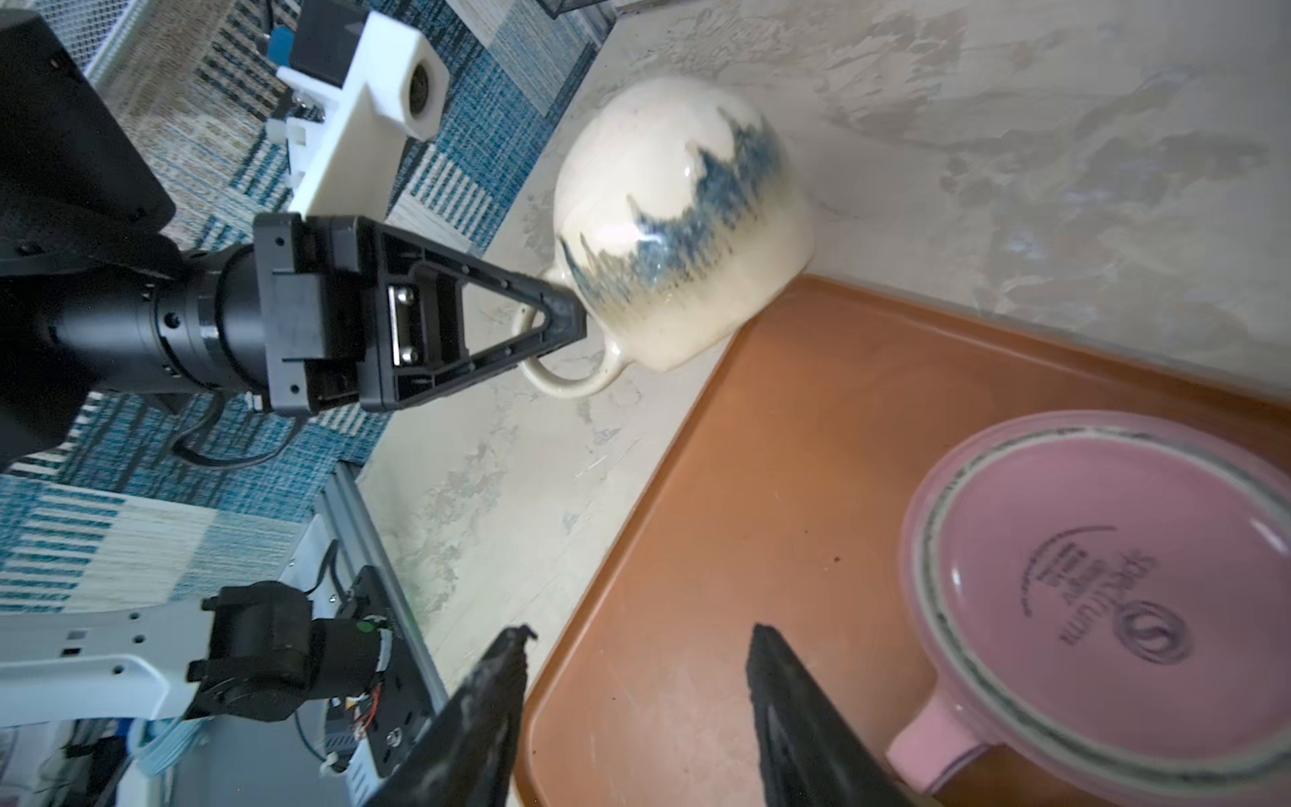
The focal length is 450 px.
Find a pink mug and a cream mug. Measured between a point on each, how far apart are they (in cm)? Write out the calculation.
Pink mug: pixel (1096, 553), depth: about 11.3 cm
Cream mug: pixel (683, 228), depth: about 15.1 cm
Offset in the image plane: about 13.3 cm
Depth offset = 15.1 - 11.3 = 3.8 cm
Straight-line distance = sqrt(offset in the image plane^2 + depth offset^2) = sqrt(13.3^2 + 3.8^2) = 13.8 cm
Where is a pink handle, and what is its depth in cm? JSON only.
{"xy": [934, 746], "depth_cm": 14.5}
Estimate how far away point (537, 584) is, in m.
0.369
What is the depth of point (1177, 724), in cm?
9.6
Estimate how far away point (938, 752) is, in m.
0.145
